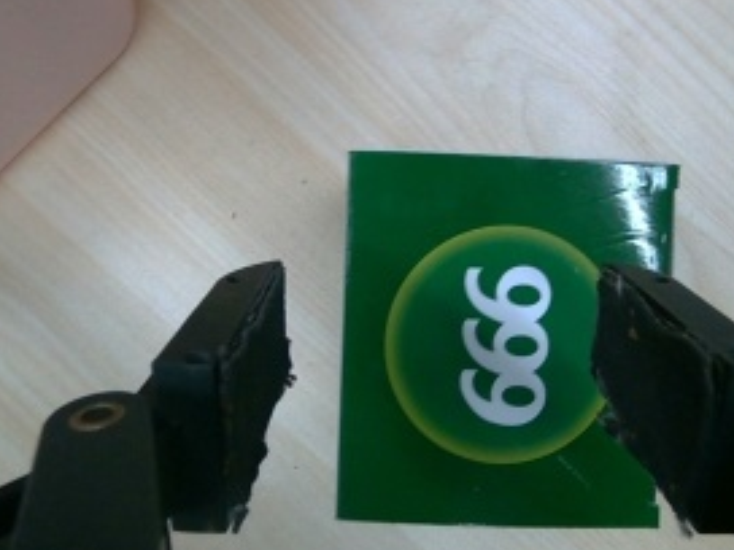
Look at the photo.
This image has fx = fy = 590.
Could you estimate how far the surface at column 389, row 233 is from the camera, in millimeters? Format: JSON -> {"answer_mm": 130}
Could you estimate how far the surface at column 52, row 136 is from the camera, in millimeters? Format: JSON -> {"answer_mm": 204}
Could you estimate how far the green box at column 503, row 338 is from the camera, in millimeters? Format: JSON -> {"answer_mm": 130}
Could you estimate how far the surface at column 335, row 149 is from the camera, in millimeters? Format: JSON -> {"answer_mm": 205}
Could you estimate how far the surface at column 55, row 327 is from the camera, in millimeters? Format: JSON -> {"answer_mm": 208}
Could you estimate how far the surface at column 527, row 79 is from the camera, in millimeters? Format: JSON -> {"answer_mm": 204}
